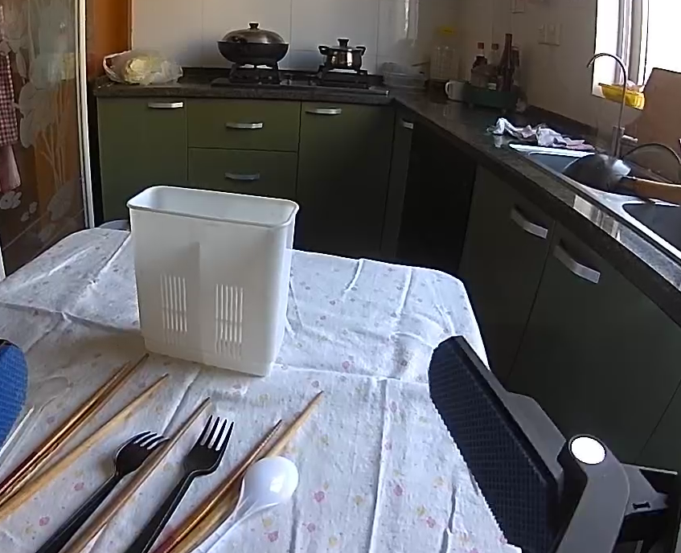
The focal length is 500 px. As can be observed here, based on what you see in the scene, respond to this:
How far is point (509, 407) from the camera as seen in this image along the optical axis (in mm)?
92

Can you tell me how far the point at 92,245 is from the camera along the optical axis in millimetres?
657

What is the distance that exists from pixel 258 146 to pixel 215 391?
1677mm

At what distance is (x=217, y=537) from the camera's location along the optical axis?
0.963 feet

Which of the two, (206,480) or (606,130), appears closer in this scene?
(206,480)

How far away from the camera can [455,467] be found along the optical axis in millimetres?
379

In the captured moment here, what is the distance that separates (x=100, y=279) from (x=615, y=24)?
169.9 cm

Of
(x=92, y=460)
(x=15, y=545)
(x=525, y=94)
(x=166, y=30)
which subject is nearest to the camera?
(x=15, y=545)

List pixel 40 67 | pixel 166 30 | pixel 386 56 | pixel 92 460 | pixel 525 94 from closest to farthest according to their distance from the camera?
1. pixel 92 460
2. pixel 40 67
3. pixel 525 94
4. pixel 166 30
5. pixel 386 56

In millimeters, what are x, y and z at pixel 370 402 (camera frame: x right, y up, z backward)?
(30, -113, -441)

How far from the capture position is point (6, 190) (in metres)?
1.198

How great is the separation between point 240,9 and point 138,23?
21.05 inches

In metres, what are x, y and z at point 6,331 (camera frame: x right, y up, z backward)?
(-0.349, -0.070, -0.440)

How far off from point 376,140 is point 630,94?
1.073m

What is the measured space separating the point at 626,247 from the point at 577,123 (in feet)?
3.635

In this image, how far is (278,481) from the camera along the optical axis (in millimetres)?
344

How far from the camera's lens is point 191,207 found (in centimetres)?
44.0

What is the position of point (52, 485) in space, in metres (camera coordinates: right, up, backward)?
(-0.198, -0.162, -0.296)

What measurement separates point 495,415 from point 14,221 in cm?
156.8

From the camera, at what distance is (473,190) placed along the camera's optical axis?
1208 millimetres

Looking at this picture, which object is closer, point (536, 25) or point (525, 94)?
point (536, 25)

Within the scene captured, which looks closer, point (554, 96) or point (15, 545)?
point (15, 545)

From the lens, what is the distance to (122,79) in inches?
71.21
